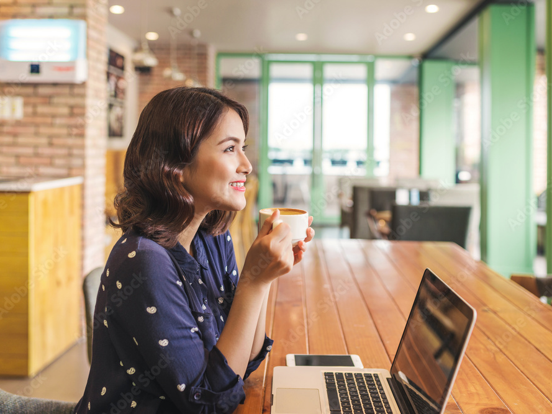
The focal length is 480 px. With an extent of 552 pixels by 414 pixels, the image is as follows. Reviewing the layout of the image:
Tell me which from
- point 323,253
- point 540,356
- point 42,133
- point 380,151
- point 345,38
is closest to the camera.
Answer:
point 540,356

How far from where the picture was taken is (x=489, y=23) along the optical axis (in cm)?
501

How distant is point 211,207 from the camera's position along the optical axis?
1019mm

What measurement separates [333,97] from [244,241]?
4530 millimetres

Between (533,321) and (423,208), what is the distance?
6.17 feet

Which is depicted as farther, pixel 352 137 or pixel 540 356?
pixel 352 137

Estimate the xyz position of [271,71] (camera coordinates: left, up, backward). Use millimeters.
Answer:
(77, 2384, -8359)

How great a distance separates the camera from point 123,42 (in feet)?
22.4

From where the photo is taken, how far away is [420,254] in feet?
7.90

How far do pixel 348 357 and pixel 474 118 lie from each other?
820cm

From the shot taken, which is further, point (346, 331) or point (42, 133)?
point (42, 133)

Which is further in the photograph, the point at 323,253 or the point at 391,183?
the point at 391,183

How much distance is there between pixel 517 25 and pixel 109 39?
194 inches

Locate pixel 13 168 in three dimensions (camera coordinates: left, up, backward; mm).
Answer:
(1752, 257, -3149)

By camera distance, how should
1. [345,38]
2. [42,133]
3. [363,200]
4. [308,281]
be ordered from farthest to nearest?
1. [345,38]
2. [363,200]
3. [42,133]
4. [308,281]

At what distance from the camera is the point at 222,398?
0.84m

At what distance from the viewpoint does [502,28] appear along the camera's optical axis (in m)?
5.00

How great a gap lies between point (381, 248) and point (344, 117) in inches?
243

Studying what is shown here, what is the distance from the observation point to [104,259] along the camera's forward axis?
3643mm

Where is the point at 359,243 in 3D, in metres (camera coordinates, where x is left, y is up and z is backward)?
(-0.48, -0.21, -2.75)

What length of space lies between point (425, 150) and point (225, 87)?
3585mm

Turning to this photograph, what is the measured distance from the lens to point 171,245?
94 centimetres

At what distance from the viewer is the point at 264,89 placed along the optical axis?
27.4 feet
